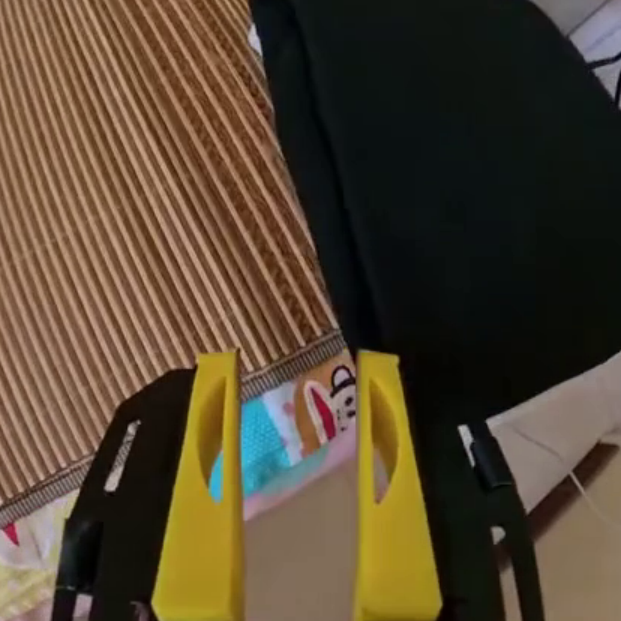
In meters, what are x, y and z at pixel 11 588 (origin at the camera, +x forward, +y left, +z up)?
(0.259, 0.265, -0.234)

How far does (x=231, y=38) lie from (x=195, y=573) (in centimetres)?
40.2

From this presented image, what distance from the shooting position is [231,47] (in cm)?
33.4

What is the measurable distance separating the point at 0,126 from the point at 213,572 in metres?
0.352

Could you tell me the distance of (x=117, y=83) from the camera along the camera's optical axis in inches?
11.78

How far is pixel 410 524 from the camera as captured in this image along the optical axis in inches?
2.68

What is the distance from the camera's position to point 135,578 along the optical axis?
0.187 feet

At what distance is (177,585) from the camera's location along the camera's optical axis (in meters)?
0.056

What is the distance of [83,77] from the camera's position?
289 mm

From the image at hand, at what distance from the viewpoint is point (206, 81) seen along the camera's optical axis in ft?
1.059

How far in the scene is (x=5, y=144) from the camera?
10.22 inches

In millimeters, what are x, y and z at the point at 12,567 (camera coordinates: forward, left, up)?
(263, 259, -213)

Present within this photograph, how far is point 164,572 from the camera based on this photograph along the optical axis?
2.30 inches

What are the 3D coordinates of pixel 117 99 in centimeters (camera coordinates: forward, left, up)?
(29.7, 15.0, 17.1)
